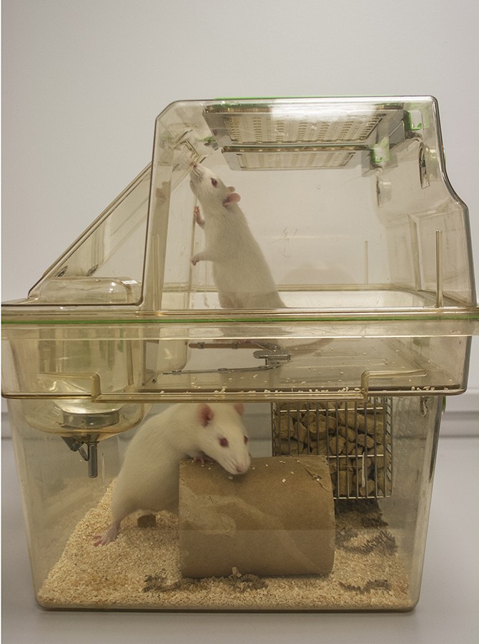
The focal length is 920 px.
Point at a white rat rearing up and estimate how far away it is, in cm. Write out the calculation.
Location: (167, 453)
Edge pixels: (94, 537), (242, 406)
Span in the image = sqrt((242 - 94)^2 + (537 - 406)^2) = 198 px
Physical span: about 16.2 cm
Distance = focal length * physical span / span in the image = 920 * 16.2 / 198 = 75.3 cm
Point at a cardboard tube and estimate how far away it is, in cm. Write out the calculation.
Location: (257, 517)
Edge pixels: (180, 524), (333, 511)
Span in the image = sqrt((333 - 180)^2 + (524 - 511)^2) = 154 px
Physical span: about 12.2 cm
Distance = focal length * physical span / span in the image = 920 * 12.2 / 154 = 72.9 cm
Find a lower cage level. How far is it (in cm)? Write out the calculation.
Location: (154, 547)
Edge pixels: (32, 547), (429, 493)
Span in the image = sqrt((429 - 32)^2 + (547 - 493)^2) = 401 px
Physical span: about 32.9 cm
Distance = focal length * physical span / span in the image = 920 * 32.9 / 401 = 75.5 cm
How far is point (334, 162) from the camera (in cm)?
80.3
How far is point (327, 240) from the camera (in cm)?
78.1
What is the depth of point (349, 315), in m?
0.712
